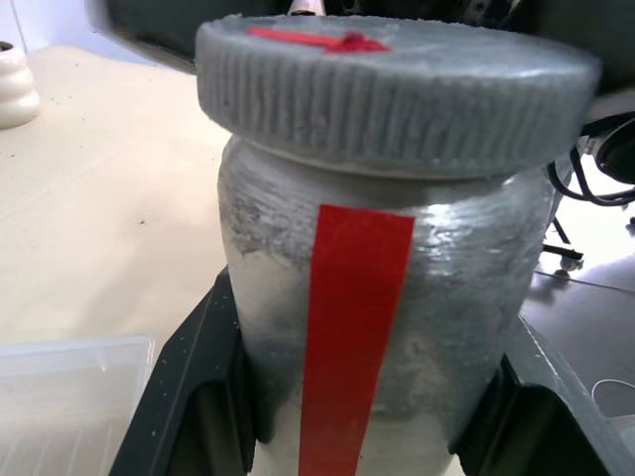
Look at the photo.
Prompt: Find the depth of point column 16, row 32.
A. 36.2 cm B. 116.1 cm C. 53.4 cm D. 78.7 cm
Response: C

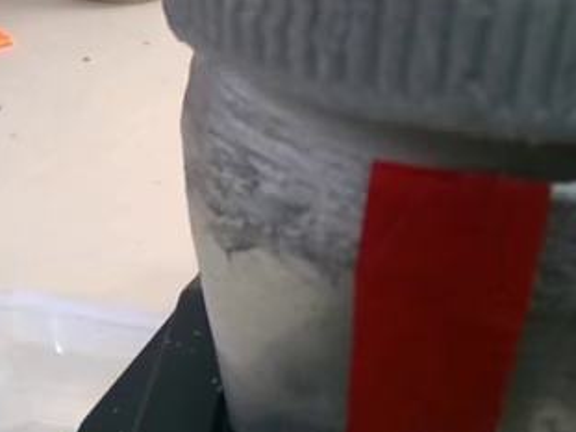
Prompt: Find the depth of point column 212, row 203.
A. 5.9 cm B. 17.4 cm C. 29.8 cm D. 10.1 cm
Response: A

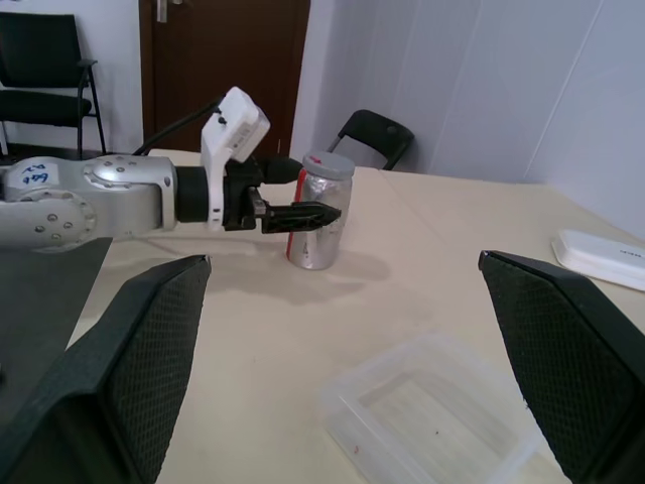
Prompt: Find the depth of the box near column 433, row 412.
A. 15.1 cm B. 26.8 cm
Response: B

